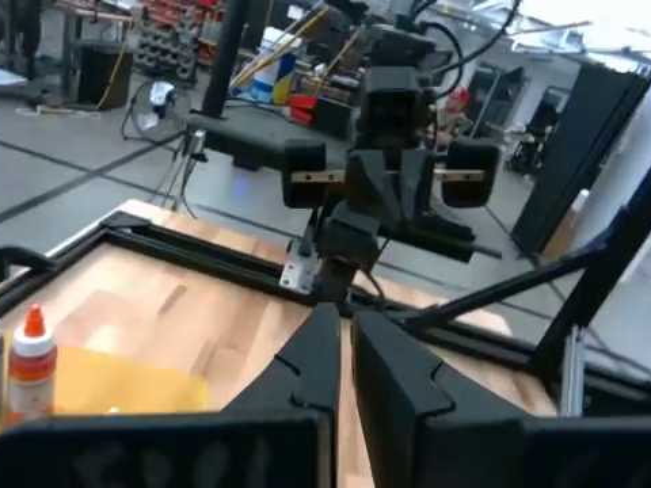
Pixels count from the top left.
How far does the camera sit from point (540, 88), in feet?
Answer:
14.7 feet
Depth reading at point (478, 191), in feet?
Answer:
1.3 feet
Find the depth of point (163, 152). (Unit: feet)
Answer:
11.9 feet
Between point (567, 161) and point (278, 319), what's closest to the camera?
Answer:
point (278, 319)
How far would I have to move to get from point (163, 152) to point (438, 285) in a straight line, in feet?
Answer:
8.0 feet
